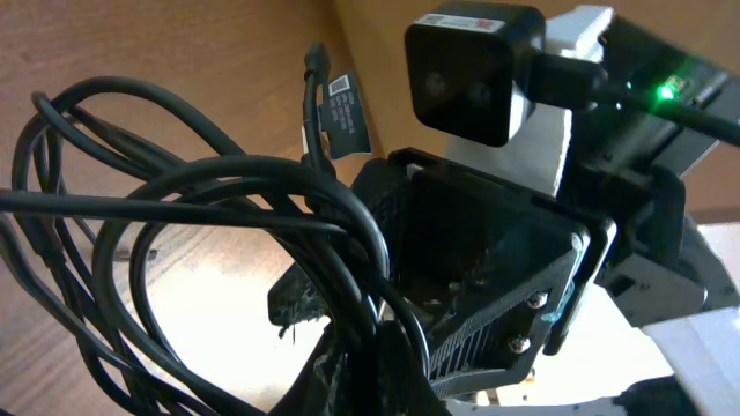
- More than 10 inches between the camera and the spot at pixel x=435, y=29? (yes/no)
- No.
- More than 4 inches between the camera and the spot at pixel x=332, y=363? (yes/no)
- No.
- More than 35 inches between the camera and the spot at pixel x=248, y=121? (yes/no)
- No.
